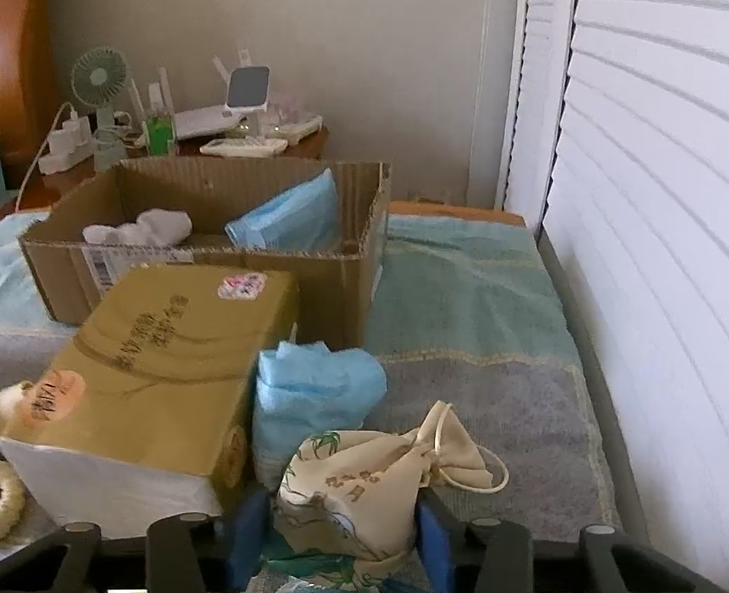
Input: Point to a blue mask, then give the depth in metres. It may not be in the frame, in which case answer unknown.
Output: (290, 219), 0.319 meters
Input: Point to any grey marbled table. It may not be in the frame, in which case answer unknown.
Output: unknown
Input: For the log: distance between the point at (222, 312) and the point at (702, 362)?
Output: 0.209 meters.
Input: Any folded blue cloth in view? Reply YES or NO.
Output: YES.
